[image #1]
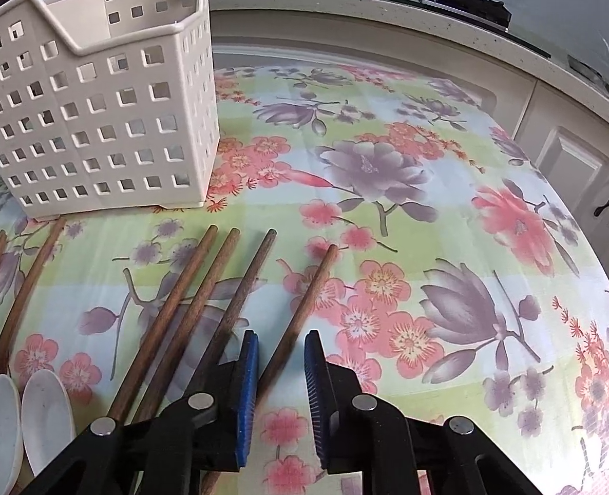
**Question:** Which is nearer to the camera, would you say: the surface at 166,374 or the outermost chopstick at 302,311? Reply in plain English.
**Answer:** I'd say the surface at 166,374.

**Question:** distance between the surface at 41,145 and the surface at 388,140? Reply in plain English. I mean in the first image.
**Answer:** About 248 millimeters, straight-line.

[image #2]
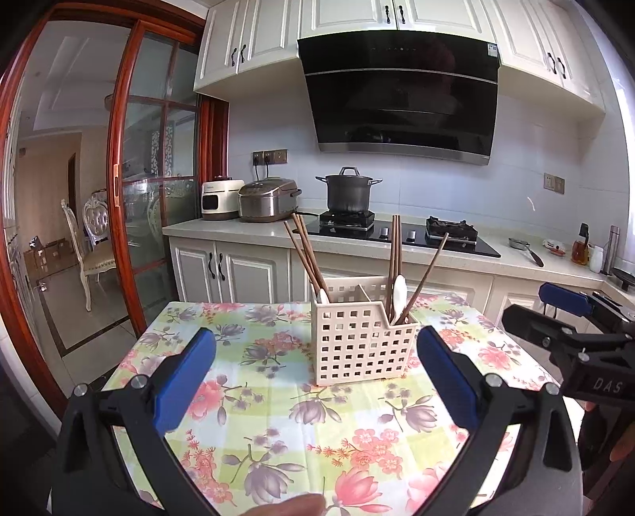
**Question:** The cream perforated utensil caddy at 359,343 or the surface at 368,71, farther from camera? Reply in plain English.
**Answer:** It would be the surface at 368,71.

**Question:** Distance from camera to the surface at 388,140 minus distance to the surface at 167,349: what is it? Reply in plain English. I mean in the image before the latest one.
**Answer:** The surface at 388,140 is farther by 125 millimeters.

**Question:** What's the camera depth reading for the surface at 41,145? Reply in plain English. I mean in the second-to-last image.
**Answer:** About 124 millimeters from the camera.

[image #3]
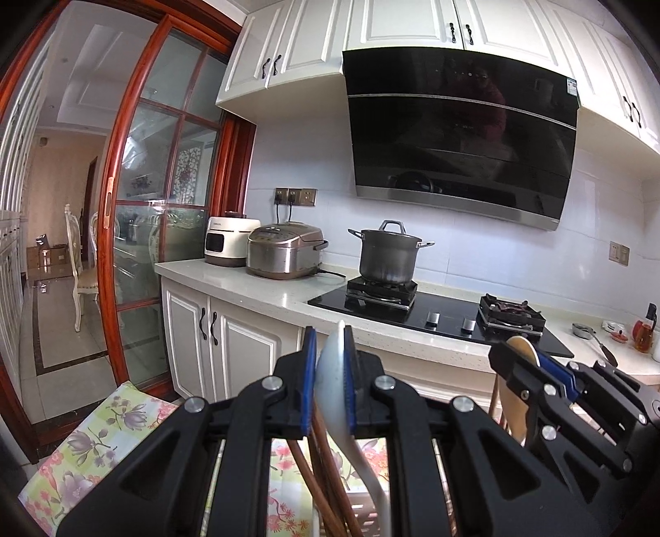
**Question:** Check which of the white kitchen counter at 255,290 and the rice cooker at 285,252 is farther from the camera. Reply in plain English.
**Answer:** The rice cooker is further.

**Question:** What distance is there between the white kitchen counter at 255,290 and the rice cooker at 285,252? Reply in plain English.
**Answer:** They're about 200 millimeters apart.

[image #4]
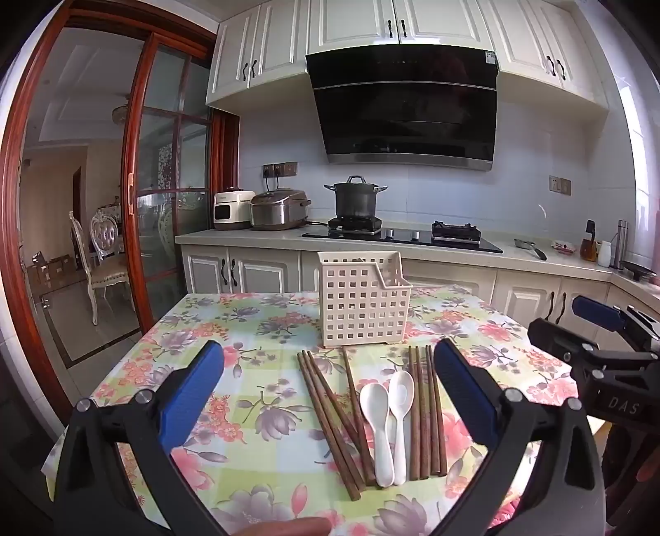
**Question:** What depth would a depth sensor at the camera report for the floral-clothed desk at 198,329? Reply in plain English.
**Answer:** About 454 millimeters.

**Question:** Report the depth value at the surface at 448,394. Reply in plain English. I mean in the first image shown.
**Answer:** Around 120 millimeters.

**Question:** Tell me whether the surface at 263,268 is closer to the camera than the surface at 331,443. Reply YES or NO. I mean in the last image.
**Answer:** NO

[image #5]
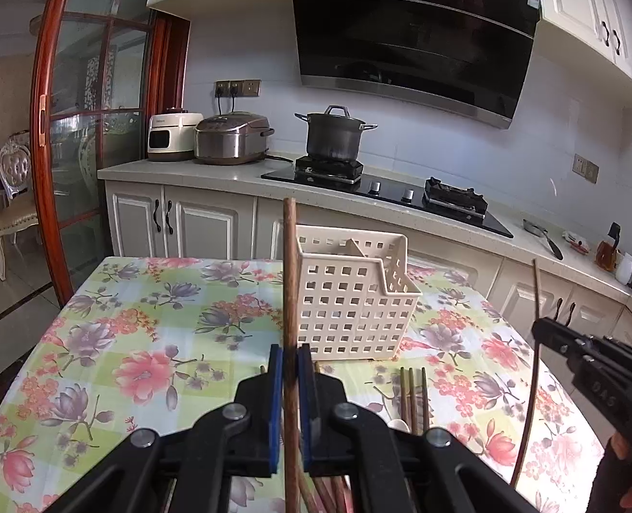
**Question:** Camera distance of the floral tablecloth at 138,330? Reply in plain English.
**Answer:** I'd say 345 millimeters.

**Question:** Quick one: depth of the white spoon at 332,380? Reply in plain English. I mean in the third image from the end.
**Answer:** Around 91 millimeters.

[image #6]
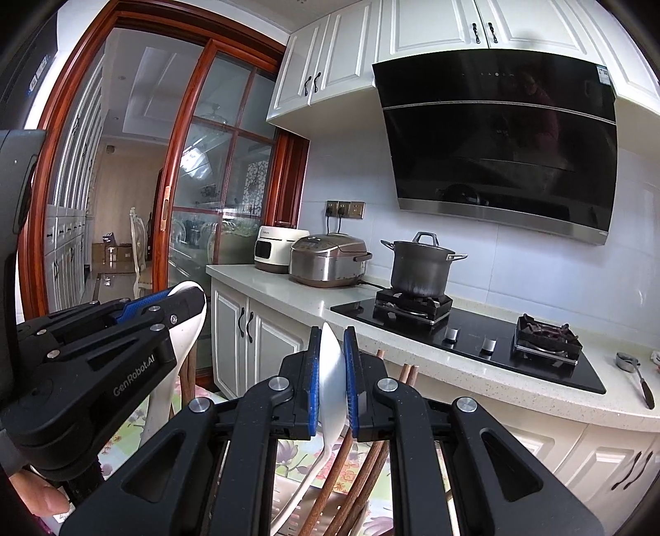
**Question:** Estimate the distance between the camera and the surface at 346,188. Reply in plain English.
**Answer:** Somewhere near 1344 millimeters.

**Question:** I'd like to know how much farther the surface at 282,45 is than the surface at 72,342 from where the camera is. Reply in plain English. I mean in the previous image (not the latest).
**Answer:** My estimate is 874 millimeters.

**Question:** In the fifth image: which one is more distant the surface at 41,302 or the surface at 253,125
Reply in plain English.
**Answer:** The surface at 41,302 is more distant.

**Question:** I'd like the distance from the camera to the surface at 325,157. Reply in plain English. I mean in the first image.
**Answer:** It's 223 millimeters away.

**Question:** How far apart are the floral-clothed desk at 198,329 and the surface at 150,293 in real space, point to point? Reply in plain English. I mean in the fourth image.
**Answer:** They're about 1126 millimeters apart.

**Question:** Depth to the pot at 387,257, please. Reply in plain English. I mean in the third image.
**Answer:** The depth is 773 millimeters.

